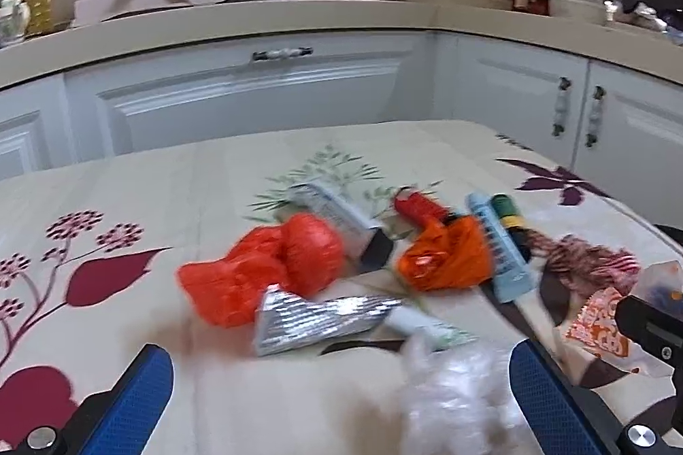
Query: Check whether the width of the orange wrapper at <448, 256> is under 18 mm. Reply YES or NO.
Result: NO
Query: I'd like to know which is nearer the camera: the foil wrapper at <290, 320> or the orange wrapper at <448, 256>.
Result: the foil wrapper
